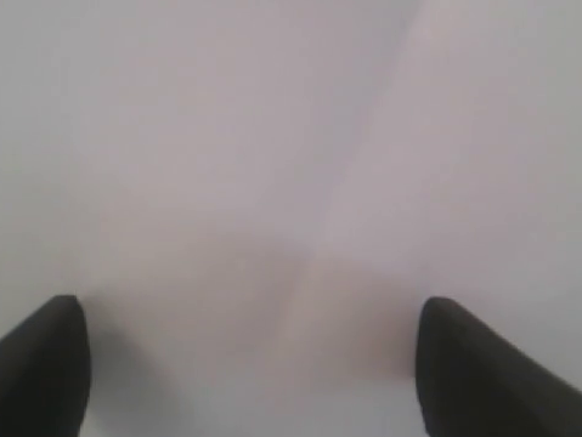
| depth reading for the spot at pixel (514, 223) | 5.1 inches |
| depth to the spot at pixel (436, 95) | 5.0 inches |
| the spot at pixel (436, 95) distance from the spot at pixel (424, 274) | 1.5 inches |
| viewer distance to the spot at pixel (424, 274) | 5.1 inches |
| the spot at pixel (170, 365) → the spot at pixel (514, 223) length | 3.1 inches |
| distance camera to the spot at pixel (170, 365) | 4.9 inches |
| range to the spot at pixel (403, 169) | 5.0 inches |
